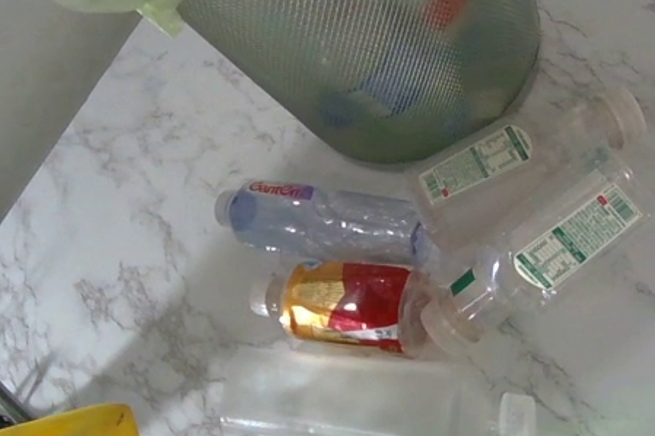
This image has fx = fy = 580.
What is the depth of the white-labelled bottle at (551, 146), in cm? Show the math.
Actual span ≈ 16.1 cm
Edge pixels: (420, 218), (635, 101)
Apparent span = √((635 − 420)² + (218 − 101)²) = 245 px
Depth = focal length × actual span ÷ apparent span = 580 × 16.1 ÷ 245 = 38.1 cm
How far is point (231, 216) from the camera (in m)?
0.460
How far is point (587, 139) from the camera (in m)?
0.382
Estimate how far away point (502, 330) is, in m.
0.394
